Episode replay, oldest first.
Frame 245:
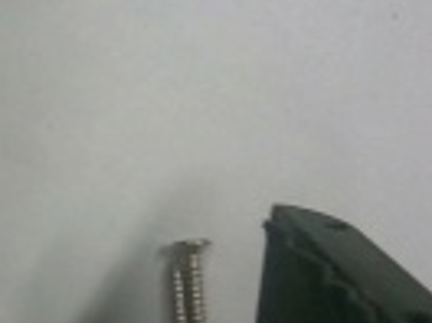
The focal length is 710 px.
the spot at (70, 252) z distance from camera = 0.126m
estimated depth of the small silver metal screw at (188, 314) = 0.129m
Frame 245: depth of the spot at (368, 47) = 0.159m
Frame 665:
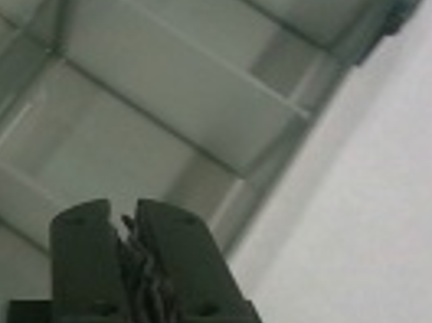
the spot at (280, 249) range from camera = 0.199m
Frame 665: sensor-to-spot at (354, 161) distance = 0.215m
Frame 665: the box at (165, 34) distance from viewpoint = 0.167m
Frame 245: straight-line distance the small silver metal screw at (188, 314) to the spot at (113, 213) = 0.023m
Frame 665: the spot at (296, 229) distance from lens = 0.203m
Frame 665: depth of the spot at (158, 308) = 0.081m
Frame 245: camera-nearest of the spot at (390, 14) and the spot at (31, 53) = the spot at (31, 53)
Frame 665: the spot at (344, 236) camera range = 0.207m
